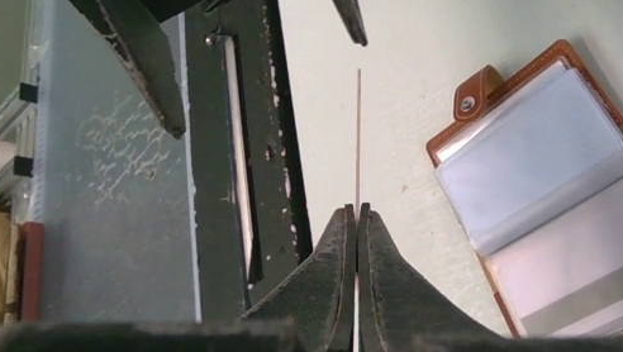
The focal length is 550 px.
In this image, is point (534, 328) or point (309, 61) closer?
point (534, 328)

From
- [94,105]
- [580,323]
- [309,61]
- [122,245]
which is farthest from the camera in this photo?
[94,105]

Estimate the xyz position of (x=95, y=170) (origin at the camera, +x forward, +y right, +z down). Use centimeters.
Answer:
(66.9, -25.2, -0.7)

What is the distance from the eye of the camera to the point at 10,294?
0.68 m

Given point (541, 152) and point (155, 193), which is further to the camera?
point (155, 193)

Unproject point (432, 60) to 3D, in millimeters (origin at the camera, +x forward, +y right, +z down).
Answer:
(351, 80, -76)

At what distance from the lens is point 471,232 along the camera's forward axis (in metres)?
0.30

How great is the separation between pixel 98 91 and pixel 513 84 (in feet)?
1.84

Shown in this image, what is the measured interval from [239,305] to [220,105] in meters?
0.18

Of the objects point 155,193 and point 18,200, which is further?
point 18,200

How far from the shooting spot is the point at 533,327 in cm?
26.6

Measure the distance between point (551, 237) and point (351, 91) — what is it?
18.5cm

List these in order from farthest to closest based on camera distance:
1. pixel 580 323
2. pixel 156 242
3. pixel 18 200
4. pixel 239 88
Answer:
1. pixel 18 200
2. pixel 156 242
3. pixel 239 88
4. pixel 580 323

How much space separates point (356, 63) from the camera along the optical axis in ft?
1.31

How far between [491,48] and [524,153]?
75mm

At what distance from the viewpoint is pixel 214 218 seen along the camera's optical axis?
481 mm

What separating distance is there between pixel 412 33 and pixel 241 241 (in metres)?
0.21

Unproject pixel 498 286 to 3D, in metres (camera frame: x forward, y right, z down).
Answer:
(0.285, 0.100, 0.059)

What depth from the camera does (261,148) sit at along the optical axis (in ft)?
1.50

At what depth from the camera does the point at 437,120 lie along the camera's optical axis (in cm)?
33.9

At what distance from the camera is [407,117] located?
358 mm

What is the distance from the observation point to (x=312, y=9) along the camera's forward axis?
1.468 feet

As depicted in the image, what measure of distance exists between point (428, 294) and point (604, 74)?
23.6cm
